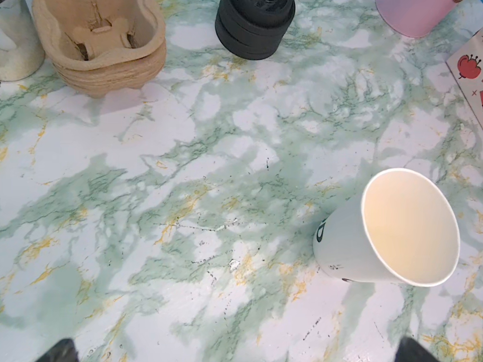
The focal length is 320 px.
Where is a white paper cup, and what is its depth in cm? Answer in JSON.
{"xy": [389, 236], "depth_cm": 32.8}
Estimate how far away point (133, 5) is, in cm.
32.1
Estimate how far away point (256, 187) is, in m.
0.35
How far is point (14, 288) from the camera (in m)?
0.27
